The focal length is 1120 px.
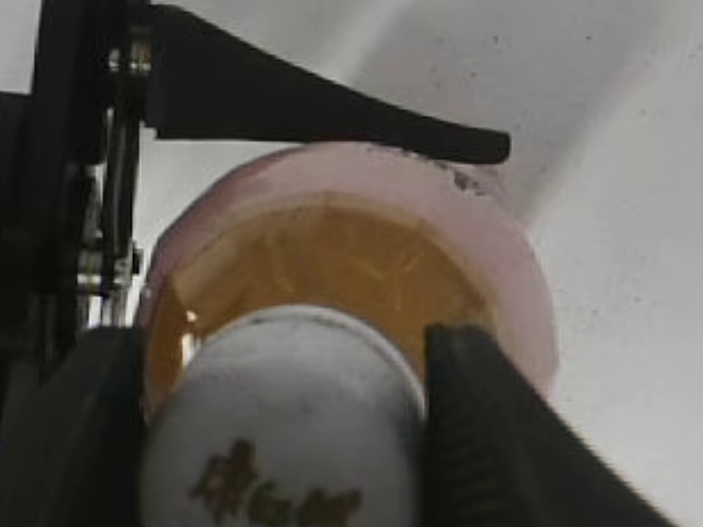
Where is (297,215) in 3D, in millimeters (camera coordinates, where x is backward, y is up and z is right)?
(-158, 7, -8)

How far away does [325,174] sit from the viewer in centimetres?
16.6

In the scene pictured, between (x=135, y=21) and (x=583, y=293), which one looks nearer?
(x=135, y=21)

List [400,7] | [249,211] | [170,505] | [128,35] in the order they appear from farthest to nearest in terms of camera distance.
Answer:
[400,7] → [128,35] → [249,211] → [170,505]

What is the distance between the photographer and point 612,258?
319mm

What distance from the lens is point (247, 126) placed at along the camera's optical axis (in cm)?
21.2

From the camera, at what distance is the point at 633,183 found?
12.43 inches

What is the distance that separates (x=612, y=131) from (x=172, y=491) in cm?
22.8

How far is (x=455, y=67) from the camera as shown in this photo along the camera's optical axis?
31.7 cm

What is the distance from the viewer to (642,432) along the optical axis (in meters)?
0.325

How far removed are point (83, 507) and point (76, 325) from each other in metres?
0.117

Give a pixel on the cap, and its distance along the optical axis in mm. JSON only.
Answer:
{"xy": [277, 503], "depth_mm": 113}

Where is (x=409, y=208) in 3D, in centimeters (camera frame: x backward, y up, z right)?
(-16.3, 0.8, 0.8)

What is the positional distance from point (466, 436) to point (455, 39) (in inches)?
9.16

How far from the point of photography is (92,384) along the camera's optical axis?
0.334 ft

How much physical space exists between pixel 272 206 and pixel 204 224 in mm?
11

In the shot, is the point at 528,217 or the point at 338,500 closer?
the point at 338,500

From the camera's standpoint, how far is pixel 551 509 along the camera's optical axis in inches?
3.35
